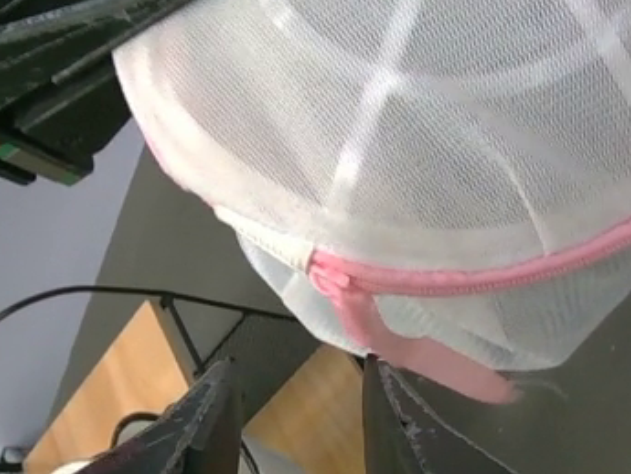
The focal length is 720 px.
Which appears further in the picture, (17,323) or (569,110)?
(17,323)

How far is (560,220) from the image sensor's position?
15.0 cm

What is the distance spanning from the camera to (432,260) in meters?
0.151

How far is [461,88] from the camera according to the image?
0.146m

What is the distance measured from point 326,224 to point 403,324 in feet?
0.143

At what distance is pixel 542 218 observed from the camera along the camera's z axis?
14.9 centimetres

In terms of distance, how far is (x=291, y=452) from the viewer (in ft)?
1.634

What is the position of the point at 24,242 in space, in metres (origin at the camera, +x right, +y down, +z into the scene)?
(-0.297, 0.006, 0.732)

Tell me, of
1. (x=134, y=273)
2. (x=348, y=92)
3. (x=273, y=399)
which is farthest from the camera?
(x=134, y=273)

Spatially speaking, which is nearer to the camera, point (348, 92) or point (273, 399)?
point (348, 92)

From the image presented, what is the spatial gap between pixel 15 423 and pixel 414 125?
766 mm

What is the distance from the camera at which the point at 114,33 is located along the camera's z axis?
159 mm

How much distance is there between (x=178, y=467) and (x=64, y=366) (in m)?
0.772

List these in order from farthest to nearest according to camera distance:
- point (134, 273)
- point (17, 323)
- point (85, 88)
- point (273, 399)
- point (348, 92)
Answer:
point (17, 323), point (134, 273), point (273, 399), point (85, 88), point (348, 92)

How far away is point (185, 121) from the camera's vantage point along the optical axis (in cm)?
15.5

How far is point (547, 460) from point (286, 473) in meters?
0.197

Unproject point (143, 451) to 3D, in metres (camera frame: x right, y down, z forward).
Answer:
(-0.023, 0.028, 0.094)

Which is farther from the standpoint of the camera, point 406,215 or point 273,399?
point 273,399

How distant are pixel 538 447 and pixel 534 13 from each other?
313 millimetres

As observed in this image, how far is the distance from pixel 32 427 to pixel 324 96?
767 millimetres

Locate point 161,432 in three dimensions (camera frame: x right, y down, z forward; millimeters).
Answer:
(-22, 28, 101)

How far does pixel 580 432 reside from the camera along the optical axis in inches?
15.25

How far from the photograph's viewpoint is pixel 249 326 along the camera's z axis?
0.561m
